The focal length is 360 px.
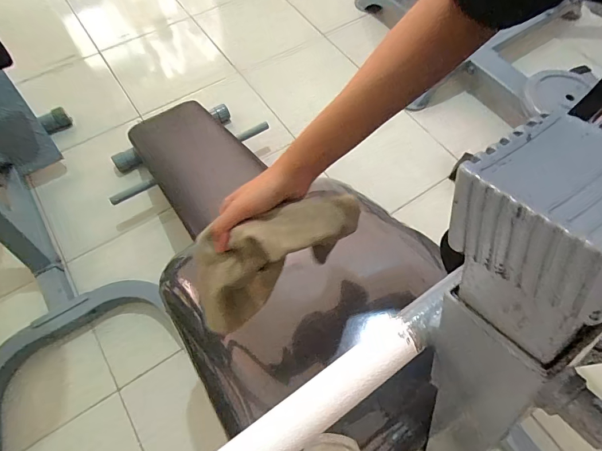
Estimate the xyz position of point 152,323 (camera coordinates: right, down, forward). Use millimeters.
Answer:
(-389, 257, 943)

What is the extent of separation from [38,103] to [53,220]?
59.0 centimetres

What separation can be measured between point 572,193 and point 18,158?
133.4 centimetres

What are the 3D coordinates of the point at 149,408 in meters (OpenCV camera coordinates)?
(-0.364, 0.442, 0.869)

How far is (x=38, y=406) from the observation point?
2.776 feet

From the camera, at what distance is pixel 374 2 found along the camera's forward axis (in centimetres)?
152.3

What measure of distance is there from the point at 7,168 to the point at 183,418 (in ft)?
2.846

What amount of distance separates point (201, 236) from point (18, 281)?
935mm

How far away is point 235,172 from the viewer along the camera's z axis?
1.284 m

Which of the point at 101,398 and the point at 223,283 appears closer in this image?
the point at 223,283

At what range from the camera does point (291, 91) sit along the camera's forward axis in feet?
4.903

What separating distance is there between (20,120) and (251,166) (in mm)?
693

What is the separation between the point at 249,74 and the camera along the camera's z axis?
4.578 feet

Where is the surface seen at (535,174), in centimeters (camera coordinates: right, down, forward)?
(8.8, -1.9, 13.6)

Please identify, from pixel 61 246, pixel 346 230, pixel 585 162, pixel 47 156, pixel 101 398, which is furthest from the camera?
pixel 47 156

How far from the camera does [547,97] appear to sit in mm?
1137

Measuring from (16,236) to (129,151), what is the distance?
1.310ft

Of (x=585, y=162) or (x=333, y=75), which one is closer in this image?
(x=585, y=162)

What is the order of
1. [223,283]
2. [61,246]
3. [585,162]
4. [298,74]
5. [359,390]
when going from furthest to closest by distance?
[298,74] > [61,246] > [223,283] > [359,390] > [585,162]

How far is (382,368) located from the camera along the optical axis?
225mm

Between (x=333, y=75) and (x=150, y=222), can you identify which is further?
(x=333, y=75)

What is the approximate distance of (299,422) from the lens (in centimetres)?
21.1

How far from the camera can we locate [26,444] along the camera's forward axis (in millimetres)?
818
